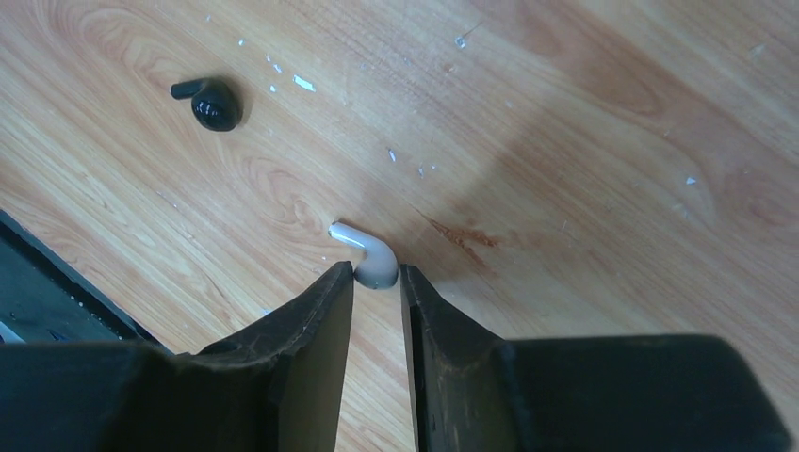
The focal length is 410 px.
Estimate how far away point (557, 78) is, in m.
0.103
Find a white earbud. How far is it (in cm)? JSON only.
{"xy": [378, 268], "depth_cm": 15.3}
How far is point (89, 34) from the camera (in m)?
0.164
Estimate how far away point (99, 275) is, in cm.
25.2
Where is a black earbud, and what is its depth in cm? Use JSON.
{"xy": [215, 103], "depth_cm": 14.0}
